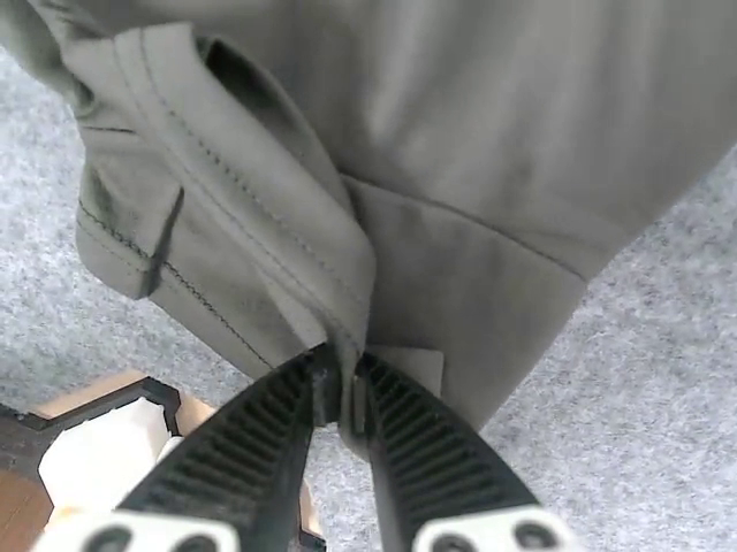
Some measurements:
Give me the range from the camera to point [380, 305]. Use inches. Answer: About 6.6 inches
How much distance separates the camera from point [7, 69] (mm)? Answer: About 150 millimeters
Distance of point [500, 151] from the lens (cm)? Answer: About 14.2 centimeters
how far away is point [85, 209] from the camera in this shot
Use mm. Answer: About 155 millimeters
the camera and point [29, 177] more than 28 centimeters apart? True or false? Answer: False
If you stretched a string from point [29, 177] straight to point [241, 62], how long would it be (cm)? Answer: About 8.9 centimeters
